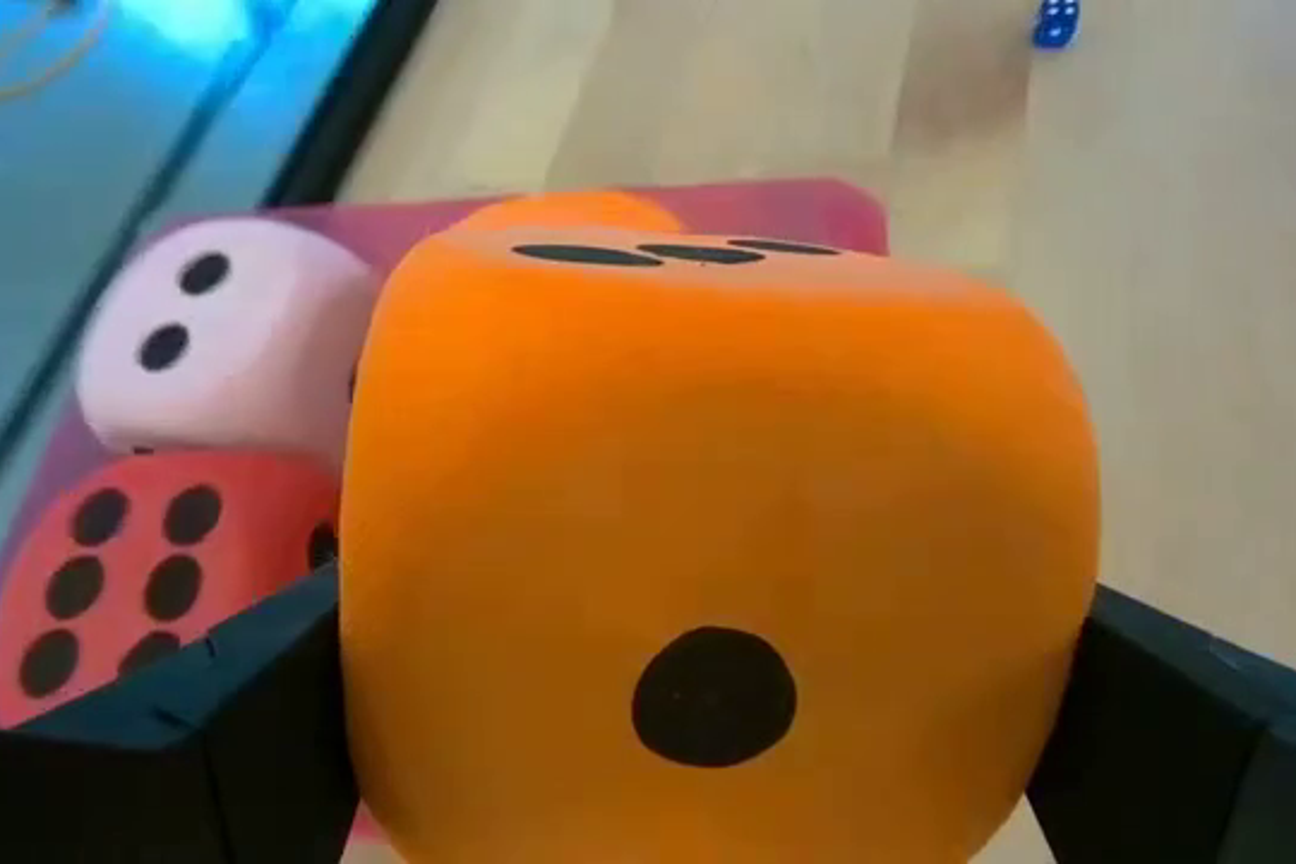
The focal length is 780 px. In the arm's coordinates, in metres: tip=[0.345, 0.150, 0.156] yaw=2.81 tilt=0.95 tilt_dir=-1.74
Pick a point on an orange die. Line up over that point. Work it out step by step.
Orange die: at (716, 529)
Spot straight below the gripper: (661, 575)
Error right in the image ≈ 0.010 m
Error up in the image ≈ -0.013 m (measured parallel to the ground, though from here the point appears above the landing spot)
Image right, in the arm's axes = (cos(yaw), sin(yaw)) = (cos(2.81), sin(2.81)) = (-0.946, 0.326)
Image up, in the arm's axes = (-sin(yaw), cos(yaw)) = (-0.326, -0.946)
Move = error right × image right + error up × image up = 0.010 × (-0.946, 0.326) + (-0.013) × (-0.326, -0.946) = (-0.005, 0.016) m
New position = tip + move = (0.345, 0.150) + (-0.005, 0.016) = (0.340, 0.166) m
Distance to move = √((-0.005)² + 0.016²) = 0.017 m
Lined up to begin with (within 0.02 m)? 0.017 < 0.02, so yes
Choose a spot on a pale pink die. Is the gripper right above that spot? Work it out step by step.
Pale pink die: at (212, 325)
Spot straight below the gripper: (661, 575)
Error right in the image ≈ -0.133 m
Error up in the image ≈ 0.109 m
Image right, in the arm's axes = (cos(yaw), sin(yaw)) = (cos(2.81), sin(2.81)) = (-0.946, 0.326)
Image up, in the arm's axes = (-sin(yaw), cos(yaw)) = (-0.326, -0.946)
Move = error right × image right + error up × image up = -0.133 × (-0.946, 0.326) + 0.109 × (-0.326, -0.946) = (0.090, -0.146) m
New position = tip + move = (0.345, 0.150) + (0.090, -0.146) = (0.435, 0.004) m
Distance to move = √(0.090² + (-0.146)²) = 0.172 m
Lined up (within 0.02 m)? 0.172 ≥ 0.02, so no
